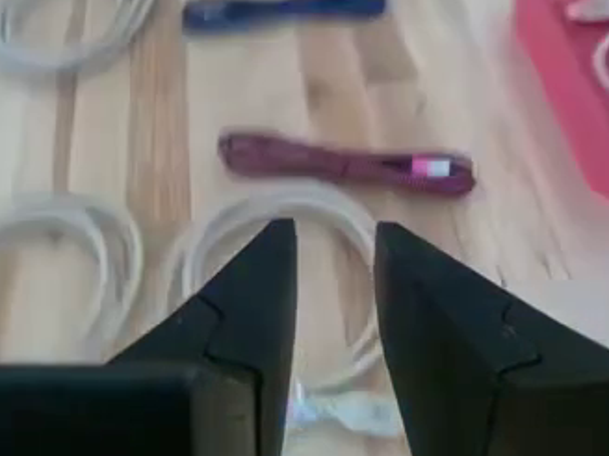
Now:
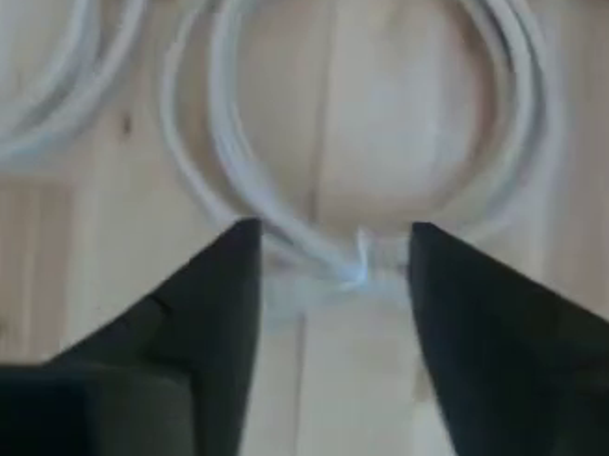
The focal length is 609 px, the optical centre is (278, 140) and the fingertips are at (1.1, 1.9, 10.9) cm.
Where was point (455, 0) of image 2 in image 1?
[335, 228]
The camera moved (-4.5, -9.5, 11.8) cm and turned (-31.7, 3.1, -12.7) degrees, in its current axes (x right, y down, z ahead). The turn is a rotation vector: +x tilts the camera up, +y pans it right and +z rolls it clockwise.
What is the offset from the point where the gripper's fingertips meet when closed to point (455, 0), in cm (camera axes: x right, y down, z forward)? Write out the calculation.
In image 1: (335, 228)
Lens distortion: small
Corrected for the turn = (335, 228) rotated by (31.7, -3.1, 12.7) degrees = (322, -113)
Disparity in x = 322 − 455 = -133 px
Pixels from centre = 322 − 278 = 44 px
Depth = (focal length × move right − pixels from centre × move ahead) / disparity = (609 × (-4.5) − 44 × 11.8) / (-133) = (-2740.5 − 519.2) / (-133) = -3259.7 / (-133) = 24.5 cm
Right of the camera = (x − centre x) × depth / focal length = (455 − 278) × 24.5 / 609 = 7.1 cm
Down from the camera = (y − centre y) × depth / focal length = (0 − 140) × 24.5 / 609 = -5.6 cm
From the fingertips = (right, down, depth) − fingertips = (7.1, -5.6, 24.5) − (1.1, 1.9, 10.9) = (6.0, -7.5, 13.6) cm
Between the fingers? no
